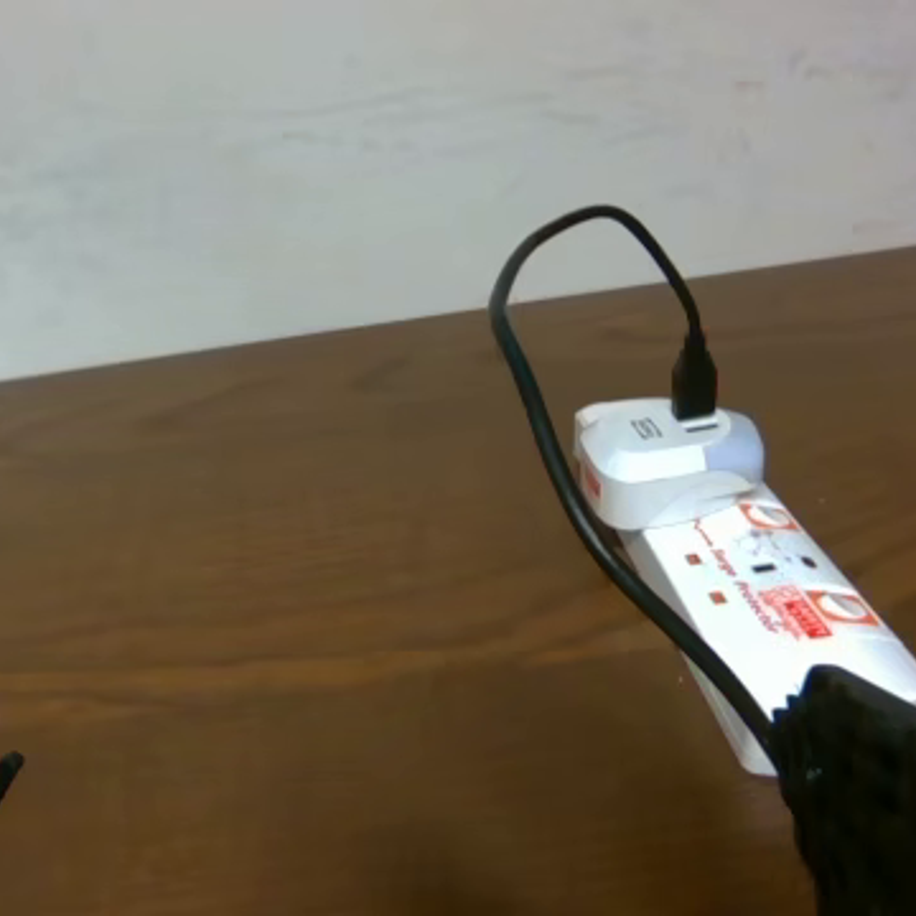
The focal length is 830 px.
### Side offset from my fingertips to the strip @ x=790, y=614? A rough figure will do. Don't use digits.
right: six inches

### Robot self-check: advance 4.6 inches in gripper direction; still short of the strip @ x=790, y=614?
yes

